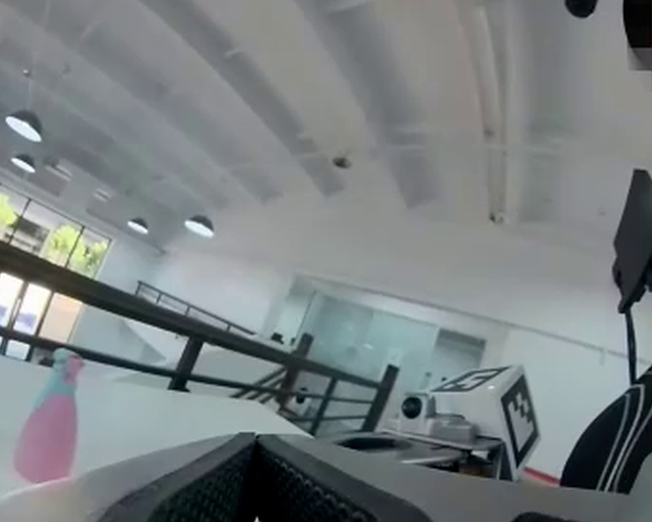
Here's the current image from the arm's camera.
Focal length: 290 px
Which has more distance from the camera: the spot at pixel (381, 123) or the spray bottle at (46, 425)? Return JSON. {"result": "spot at pixel (381, 123)"}
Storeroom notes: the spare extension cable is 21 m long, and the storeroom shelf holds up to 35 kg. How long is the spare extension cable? 21 m
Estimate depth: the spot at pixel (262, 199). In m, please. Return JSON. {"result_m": 5.80}
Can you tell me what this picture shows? It is a tilted view of a bright indoor space with a white ceiling, hanging lamps, dark railings, a pink bottle with a blue-green top, and a white box with black-and-white markers.
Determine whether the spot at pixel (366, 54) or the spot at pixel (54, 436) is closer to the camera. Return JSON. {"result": "spot at pixel (54, 436)"}
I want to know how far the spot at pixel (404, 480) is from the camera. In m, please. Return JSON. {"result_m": 0.07}
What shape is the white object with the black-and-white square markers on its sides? Roughly a cube
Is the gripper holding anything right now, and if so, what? Nothing that can be seen
